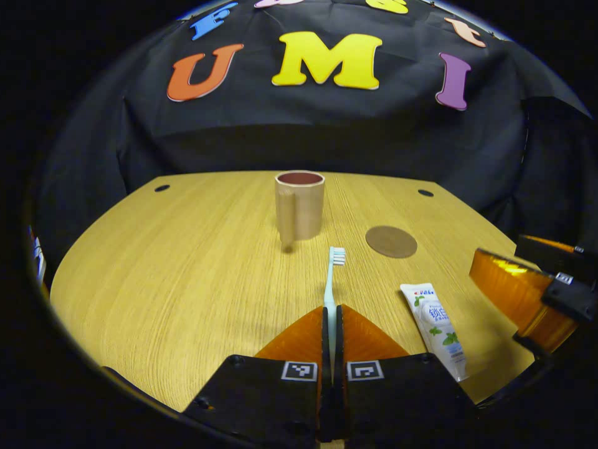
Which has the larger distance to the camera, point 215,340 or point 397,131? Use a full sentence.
Of the pair point 215,340 and point 397,131, the one farther out is point 397,131.
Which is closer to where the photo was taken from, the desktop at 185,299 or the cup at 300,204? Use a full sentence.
From the camera's viewpoint, the closer of the desktop at 185,299 and the cup at 300,204 is the desktop.
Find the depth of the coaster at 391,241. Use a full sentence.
From where the picture was taken, the coaster at 391,241 is about 0.31 metres away.
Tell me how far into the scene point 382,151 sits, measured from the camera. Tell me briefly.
Measured from the camera, point 382,151 is 0.59 metres away.
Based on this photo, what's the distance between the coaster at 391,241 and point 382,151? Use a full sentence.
Measured point to point, the coaster at 391,241 and point 382,151 are 0.43 metres apart.
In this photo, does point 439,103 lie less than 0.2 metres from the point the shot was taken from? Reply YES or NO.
NO
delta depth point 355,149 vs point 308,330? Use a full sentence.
The offset in depth of point 355,149 relative to point 308,330 is 0.48 metres.
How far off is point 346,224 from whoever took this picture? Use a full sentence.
Seen from the camera, point 346,224 lies at a depth of 0.36 metres.
